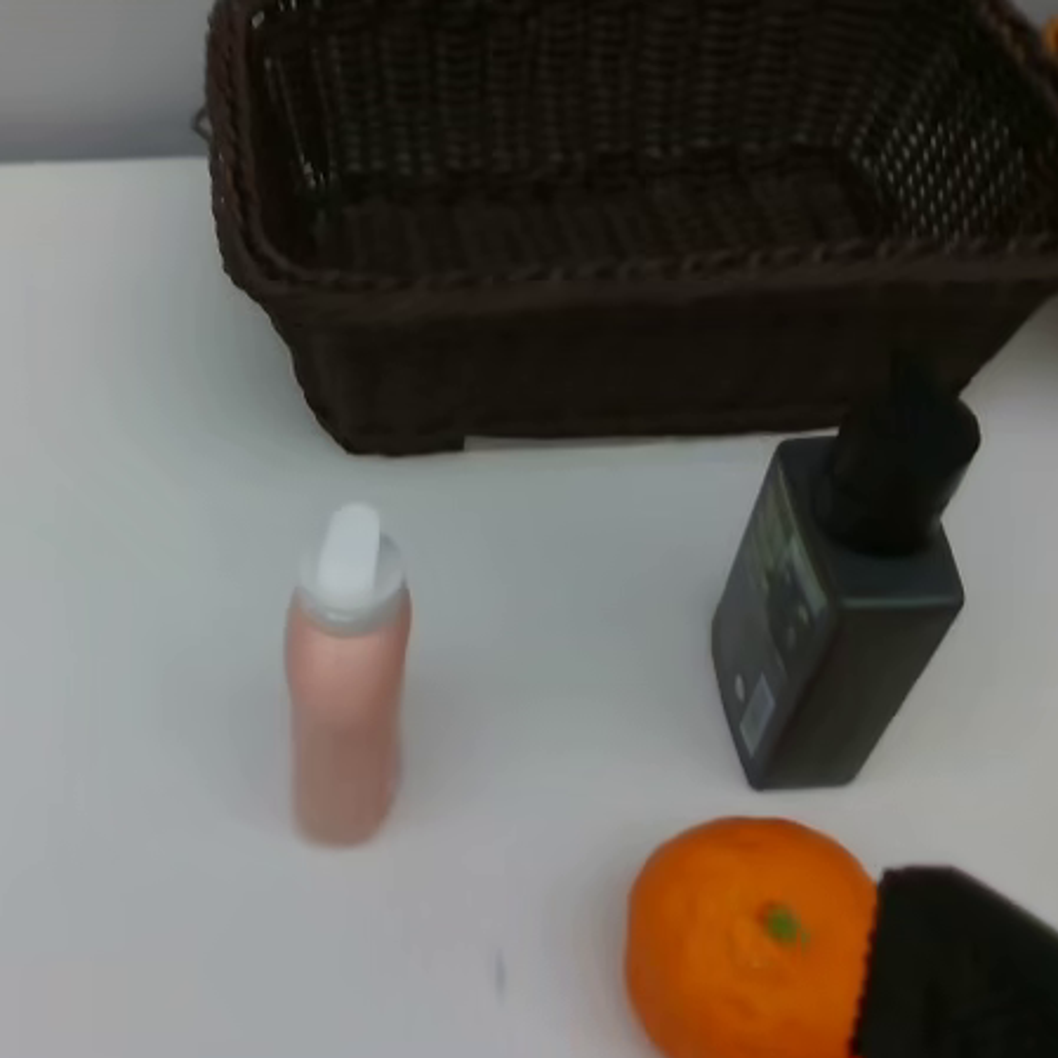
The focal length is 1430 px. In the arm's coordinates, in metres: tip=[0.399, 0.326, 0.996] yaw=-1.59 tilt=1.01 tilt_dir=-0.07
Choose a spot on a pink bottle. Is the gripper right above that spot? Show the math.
Pink bottle: at (349, 684)
Going straight down, the gripper lands: below the image
Error right in the image ≈ 0.008 m
Error up in the image ≈ 0.134 m
Image right, in the arm's axes = (cos(yaw), sin(yaw)) = (cos(-1.59), sin(-1.59)) = (-0.019, -1.000)
Image up, in the arm's axes = (-sin(yaw), cos(yaw)) = (1.000, -0.019)
Move = error right × image right + error up × image up = 0.008 × (-0.019, -1.000) + 0.134 × (1.000, -0.019) = (0.134, -0.011) m
New position = tip + move = (0.399, 0.326) + (0.134, -0.011) = (0.533, 0.315) m
Length of the move = √(0.134² + (-0.011)²) = 0.134 m
Lined up (within 0.02 m)? 0.134 ≥ 0.02, so no
